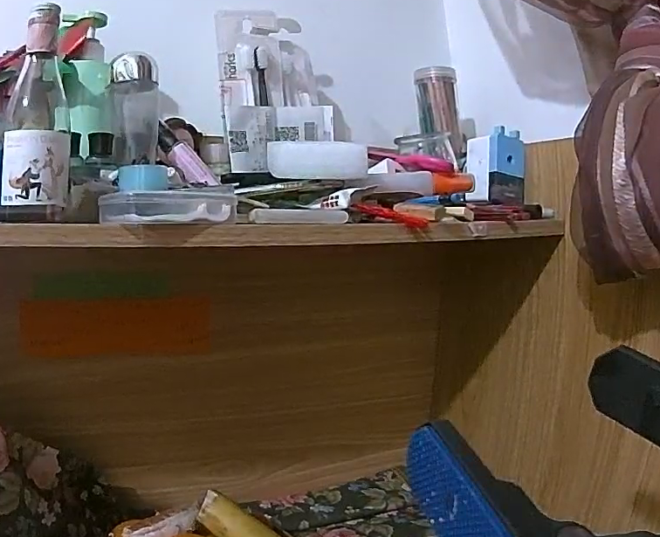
Prompt: Say the depth of the spot at pixel (398, 265).
Response: I'd estimate 68.7cm.

Prompt: How far is the spot at pixel (294, 36) away from the spot at pixel (105, 472)?
Response: About 53.6cm apart.

Prompt: How far from the camera would you say the spot at pixel (428, 125) is?
Response: The camera is 62.6cm from the spot at pixel (428, 125).

Prompt: How far away does the spot at pixel (30, 216) sit from the point where this was shot?
Response: That's 30.8cm.

